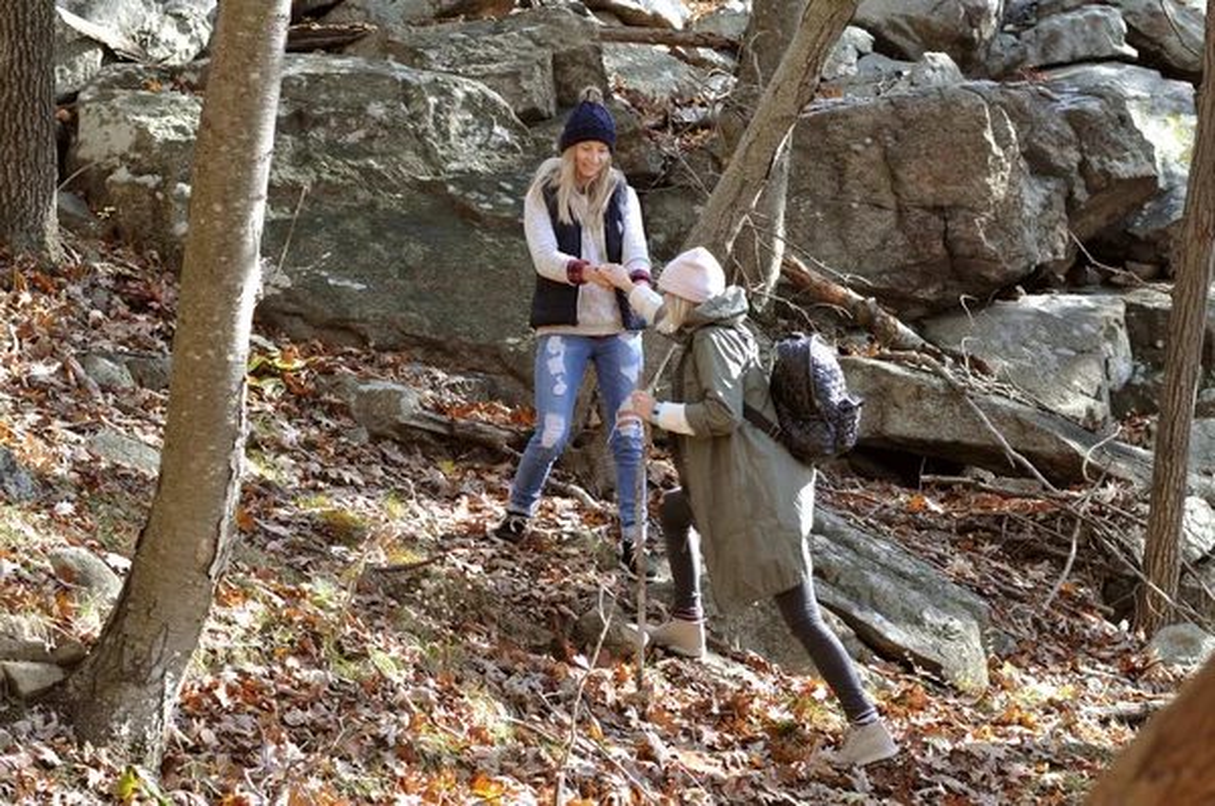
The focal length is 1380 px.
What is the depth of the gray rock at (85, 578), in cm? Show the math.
Endpoints: (49, 551), (119, 591)
True span ≈ 32.1 cm
Span in pixels = √((119 - 49)² + (591 - 551)²) = 81 px
Distance = focal length · true span / span in pixels = 1380 · 32.1 / 81 = 546.9 cm
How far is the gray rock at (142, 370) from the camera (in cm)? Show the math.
Endpoints: (121, 360), (170, 360)
True span ≈ 29.8 cm
Span in pixels = 170 - 121 = 49 px
Distance = focal length · true span / span in pixels = 1380 · 29.8 / 49 = 839.3 cm
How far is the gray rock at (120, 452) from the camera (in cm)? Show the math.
Endpoints: (89, 438), (159, 464)
True span ≈ 38.3 cm
Span in pixels = √((159 - 89)² + (464 - 438)²) = 75 px
Distance = focal length · true span / span in pixels = 1380 · 38.3 / 75 = 704.7 cm
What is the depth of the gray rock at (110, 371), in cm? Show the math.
Endpoints: (78, 360), (134, 385)
True span ≈ 36.7 cm
Span in pixels = √((134 - 78)² + (385 - 360)²) = 61 px
Distance = focal length · true span / span in pixels = 1380 · 36.7 / 61 = 830.3 cm
